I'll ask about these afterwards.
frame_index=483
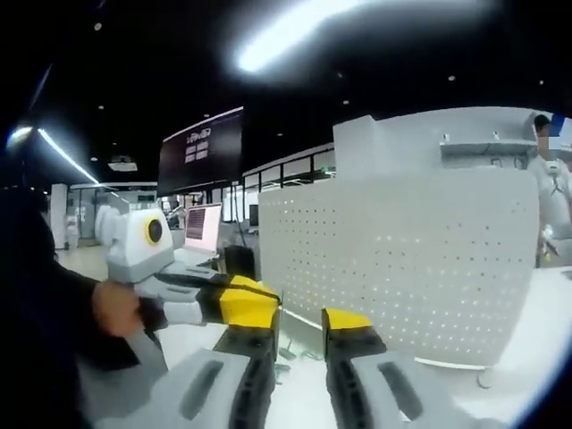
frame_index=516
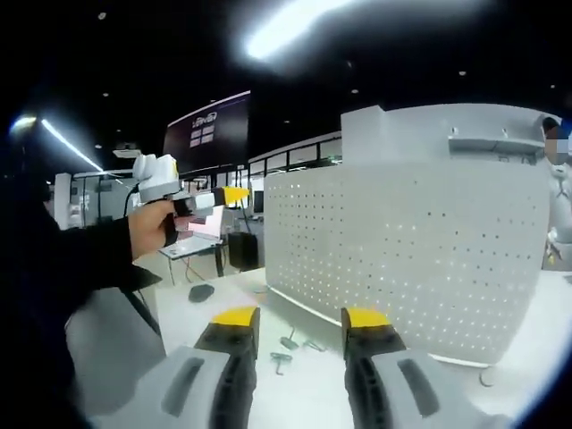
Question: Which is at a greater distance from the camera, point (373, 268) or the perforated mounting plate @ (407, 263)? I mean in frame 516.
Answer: point (373, 268)

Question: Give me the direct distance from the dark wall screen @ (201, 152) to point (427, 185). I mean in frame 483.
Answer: 0.85m

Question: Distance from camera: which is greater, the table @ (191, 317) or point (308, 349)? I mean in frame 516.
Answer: the table @ (191, 317)

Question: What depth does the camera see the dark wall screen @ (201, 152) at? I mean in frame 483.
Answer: 0.75m

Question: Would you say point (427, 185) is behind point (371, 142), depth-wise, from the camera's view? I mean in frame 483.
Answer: nope

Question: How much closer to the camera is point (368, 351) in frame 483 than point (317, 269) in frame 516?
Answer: 0.38m

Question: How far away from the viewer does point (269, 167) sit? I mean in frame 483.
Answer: 5.09m

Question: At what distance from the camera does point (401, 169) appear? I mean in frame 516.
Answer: 0.28m

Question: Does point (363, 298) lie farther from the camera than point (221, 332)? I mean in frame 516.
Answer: yep

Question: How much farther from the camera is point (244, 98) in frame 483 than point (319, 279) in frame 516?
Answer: 1.83m

